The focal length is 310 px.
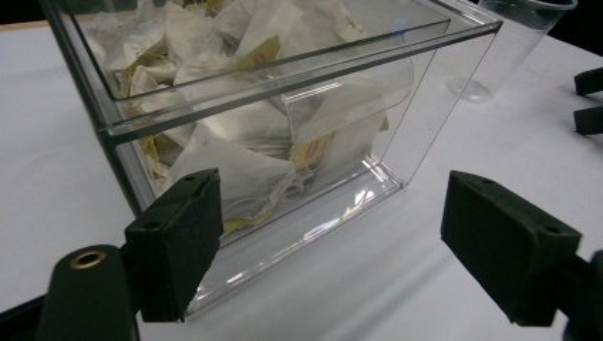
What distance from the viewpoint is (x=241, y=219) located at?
15.3 centimetres

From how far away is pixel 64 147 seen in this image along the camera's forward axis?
7.70 inches

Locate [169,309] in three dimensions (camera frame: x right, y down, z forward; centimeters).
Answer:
(-2.8, 3.0, 6.6)

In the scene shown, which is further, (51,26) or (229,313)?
(229,313)

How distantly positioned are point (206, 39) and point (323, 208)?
0.120 m

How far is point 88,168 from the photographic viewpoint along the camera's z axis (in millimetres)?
187

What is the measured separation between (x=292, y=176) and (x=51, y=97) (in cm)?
20.1

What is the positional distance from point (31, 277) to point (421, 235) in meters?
0.204

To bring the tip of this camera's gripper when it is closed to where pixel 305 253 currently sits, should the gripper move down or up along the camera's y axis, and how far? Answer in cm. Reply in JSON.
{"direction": "down", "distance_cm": 3.9}

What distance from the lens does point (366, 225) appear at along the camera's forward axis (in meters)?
0.186

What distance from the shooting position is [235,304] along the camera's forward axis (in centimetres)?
14.7

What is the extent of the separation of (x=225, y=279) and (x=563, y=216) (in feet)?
0.748

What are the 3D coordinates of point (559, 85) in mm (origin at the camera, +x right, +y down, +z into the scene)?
(293, -95, 345)

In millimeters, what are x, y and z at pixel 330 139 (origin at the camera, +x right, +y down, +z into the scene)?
(15, -15, 154)

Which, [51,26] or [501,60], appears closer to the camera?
[51,26]

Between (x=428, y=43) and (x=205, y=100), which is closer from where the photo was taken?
(x=205, y=100)

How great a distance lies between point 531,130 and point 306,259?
9.81 inches

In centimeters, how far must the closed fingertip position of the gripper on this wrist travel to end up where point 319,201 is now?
8.1

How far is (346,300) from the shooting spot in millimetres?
155

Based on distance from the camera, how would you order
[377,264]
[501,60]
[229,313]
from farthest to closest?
[501,60]
[377,264]
[229,313]

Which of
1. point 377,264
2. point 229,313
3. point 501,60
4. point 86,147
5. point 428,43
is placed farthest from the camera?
point 501,60

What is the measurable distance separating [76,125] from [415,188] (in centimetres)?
23.7

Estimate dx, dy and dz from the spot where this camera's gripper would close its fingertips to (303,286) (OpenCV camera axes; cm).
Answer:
(-0.9, 5.3, 4.4)

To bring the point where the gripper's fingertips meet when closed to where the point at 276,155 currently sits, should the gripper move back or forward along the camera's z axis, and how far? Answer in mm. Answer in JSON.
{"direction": "forward", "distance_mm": 28}

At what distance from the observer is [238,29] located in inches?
6.90

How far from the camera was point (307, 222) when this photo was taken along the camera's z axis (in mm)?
182

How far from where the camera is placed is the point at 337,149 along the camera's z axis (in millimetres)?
166
